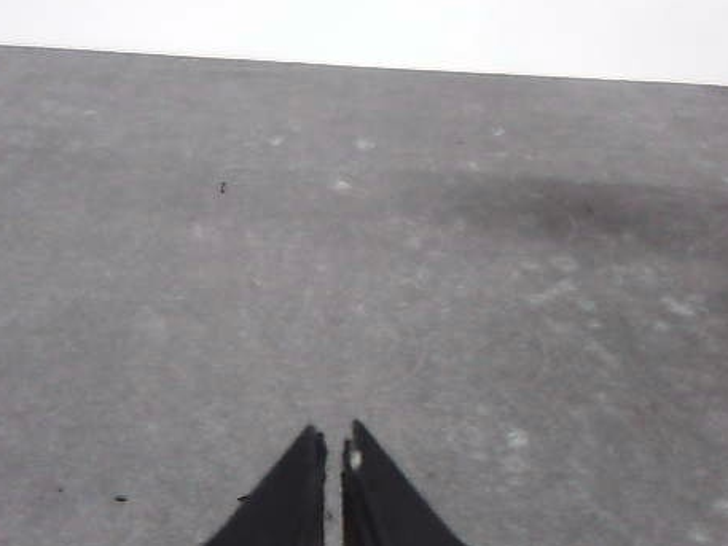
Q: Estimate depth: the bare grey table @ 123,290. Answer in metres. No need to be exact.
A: 0.35 m.
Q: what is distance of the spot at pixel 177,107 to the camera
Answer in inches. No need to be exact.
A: 23 in.
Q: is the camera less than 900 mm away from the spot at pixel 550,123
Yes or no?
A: Yes.
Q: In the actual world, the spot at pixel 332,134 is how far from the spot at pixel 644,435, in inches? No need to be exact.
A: 13 in.
